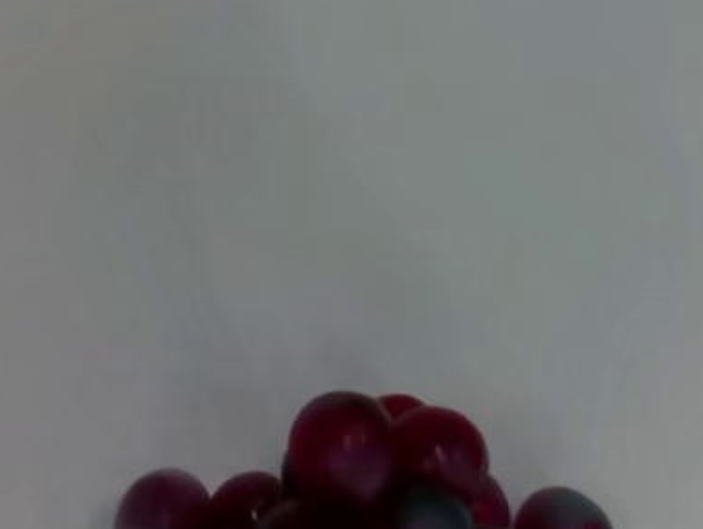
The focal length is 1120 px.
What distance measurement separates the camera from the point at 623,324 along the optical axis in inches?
10.19

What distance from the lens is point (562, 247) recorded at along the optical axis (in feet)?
0.870

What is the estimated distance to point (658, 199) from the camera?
0.272m

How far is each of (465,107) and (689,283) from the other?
6.7 cm

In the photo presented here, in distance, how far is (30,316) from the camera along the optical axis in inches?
9.81

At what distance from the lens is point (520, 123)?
277mm

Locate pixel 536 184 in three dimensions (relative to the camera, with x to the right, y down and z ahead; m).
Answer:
(0.044, -0.019, 0.271)

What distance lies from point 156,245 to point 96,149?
0.030 metres

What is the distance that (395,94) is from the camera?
0.278 meters

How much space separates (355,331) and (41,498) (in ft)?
0.251

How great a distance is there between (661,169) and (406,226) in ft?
0.209

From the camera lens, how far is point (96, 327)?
0.249 metres

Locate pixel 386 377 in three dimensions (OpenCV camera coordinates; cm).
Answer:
(0.8, 2.5, 25.0)

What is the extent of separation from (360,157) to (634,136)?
67 mm

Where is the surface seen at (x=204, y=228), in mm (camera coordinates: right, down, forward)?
(-34, -8, 260)

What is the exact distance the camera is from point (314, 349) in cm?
25.1

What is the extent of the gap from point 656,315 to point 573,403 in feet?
0.096

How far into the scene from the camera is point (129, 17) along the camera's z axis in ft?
0.923
